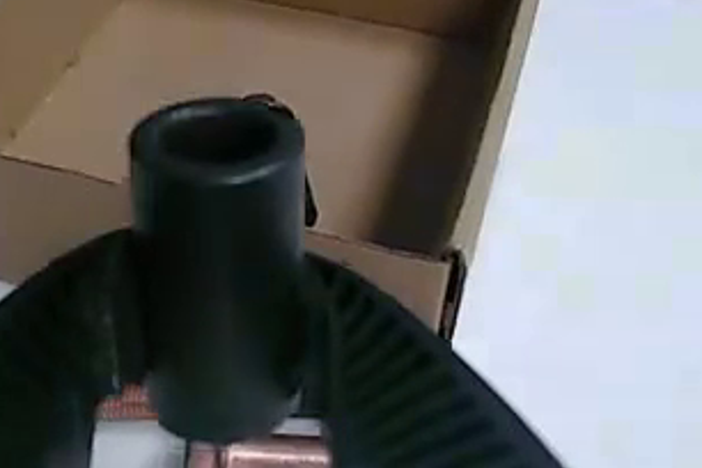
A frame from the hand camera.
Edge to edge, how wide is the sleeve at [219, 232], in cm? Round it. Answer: 2
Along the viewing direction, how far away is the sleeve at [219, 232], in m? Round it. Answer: 0.12
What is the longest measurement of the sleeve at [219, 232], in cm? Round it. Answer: 4
